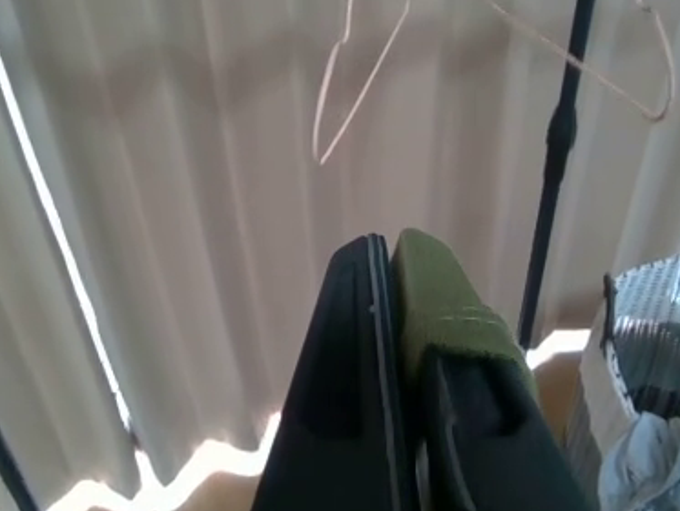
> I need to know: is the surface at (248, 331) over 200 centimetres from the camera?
no
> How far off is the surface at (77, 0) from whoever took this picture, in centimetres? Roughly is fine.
76 centimetres
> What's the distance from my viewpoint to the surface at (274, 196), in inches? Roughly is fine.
39 inches
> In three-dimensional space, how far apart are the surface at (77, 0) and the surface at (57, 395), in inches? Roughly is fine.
26 inches
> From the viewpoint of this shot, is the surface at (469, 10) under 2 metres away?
yes
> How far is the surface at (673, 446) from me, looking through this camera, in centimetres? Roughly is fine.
74 centimetres
